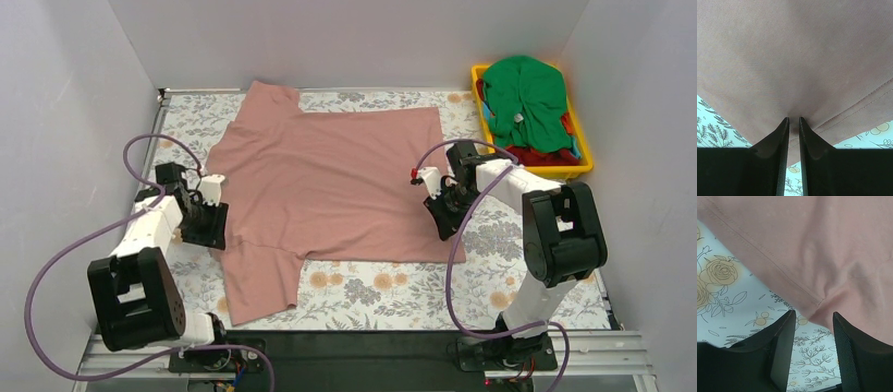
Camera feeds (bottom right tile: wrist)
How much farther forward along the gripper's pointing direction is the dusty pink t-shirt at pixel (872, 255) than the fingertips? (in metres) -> ~0.053 metres
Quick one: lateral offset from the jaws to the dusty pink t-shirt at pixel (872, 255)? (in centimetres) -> 5.9 centimetres right
